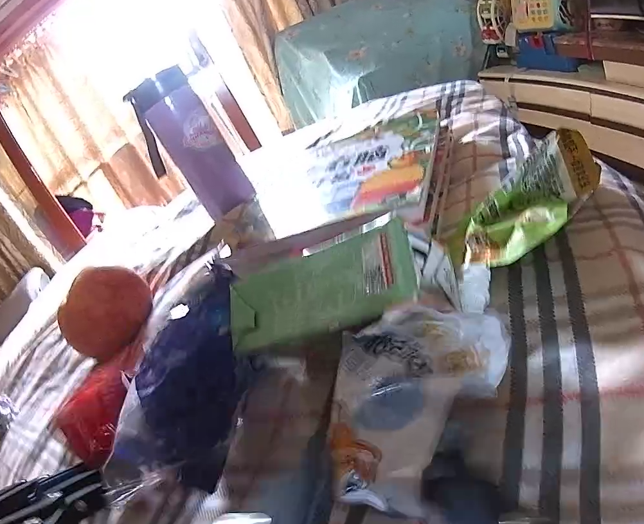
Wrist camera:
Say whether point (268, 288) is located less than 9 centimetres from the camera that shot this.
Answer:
nope
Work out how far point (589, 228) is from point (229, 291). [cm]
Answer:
Straight line: 17.6 centimetres.
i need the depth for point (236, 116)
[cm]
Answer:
That's 239.3 centimetres.
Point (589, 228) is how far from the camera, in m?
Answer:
Estimated at 0.164 metres.
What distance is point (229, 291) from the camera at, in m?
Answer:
Around 0.176 metres.
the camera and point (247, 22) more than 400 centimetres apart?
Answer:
nope
